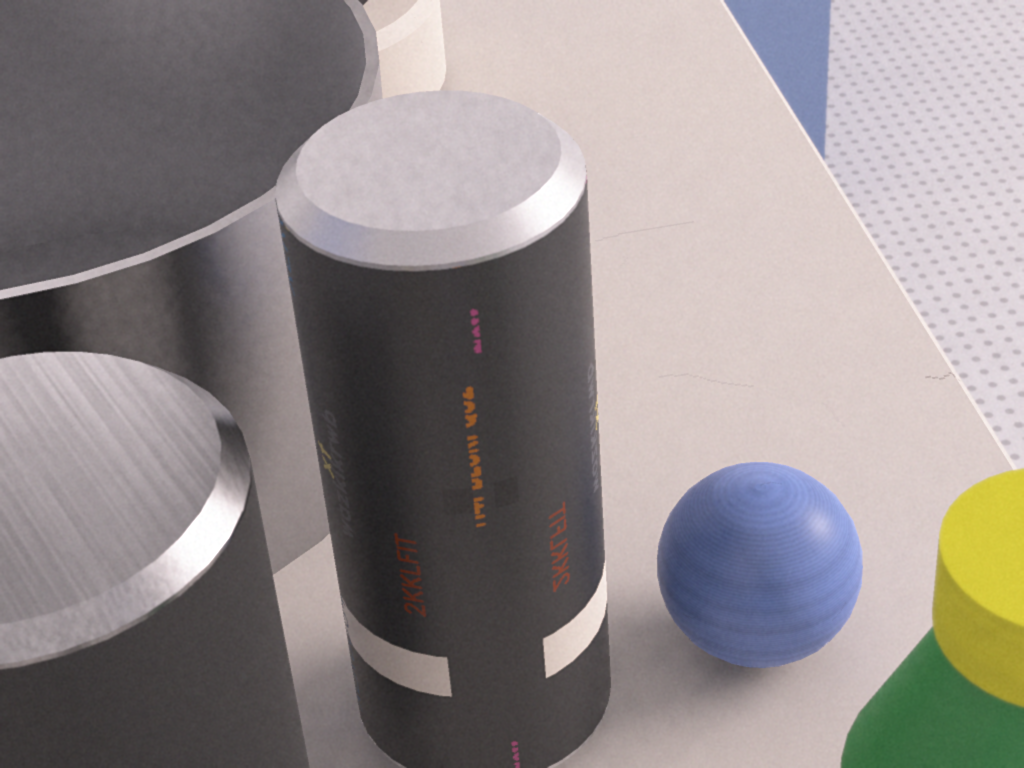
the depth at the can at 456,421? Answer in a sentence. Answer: I'd estimate 13.0 in.
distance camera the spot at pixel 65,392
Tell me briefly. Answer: Approximately 12.8 in.
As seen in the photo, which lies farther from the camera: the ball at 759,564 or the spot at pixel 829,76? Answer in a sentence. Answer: The spot at pixel 829,76 is deeper.
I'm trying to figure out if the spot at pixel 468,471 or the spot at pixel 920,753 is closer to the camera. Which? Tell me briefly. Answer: The spot at pixel 920,753, by the look of it.
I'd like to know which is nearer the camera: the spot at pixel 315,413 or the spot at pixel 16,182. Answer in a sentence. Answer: The closer one is the spot at pixel 315,413.
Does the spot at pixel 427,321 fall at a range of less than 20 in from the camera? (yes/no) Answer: Yes
